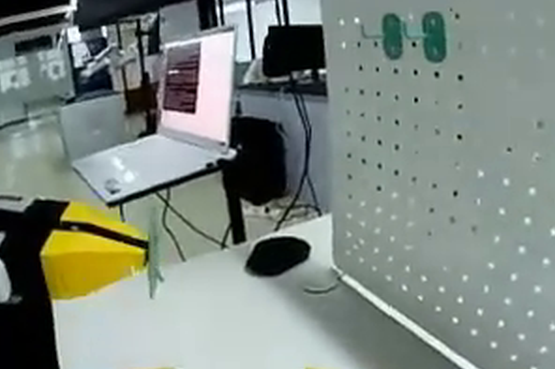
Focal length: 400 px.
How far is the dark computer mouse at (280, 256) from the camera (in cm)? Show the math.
Physical span ~ 8.7 cm
Opposite edges: (250, 256), (308, 256)
Apparent span = 308 - 250 = 58 px
Depth = focal length * physical span / apparent span = 400 * 8.7 / 58 = 60.0 cm
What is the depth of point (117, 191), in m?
0.66
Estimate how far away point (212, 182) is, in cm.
337.0
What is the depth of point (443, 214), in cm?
33.3
